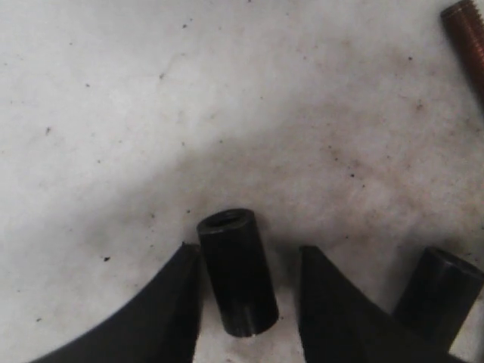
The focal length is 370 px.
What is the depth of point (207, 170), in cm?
11.5
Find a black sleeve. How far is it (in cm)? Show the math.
Location: (236, 273)
Endpoints: (222, 212), (255, 335)
Size in pixels = √((255 - 222)² + (335 - 212)²) = 127 px
Actual size ≈ 3.7 cm
Depth = focal length · actual size / size in pixels = 370 · 3.7 / 127 = 10.8 cm
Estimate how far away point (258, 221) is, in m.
0.118
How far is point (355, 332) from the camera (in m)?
0.070
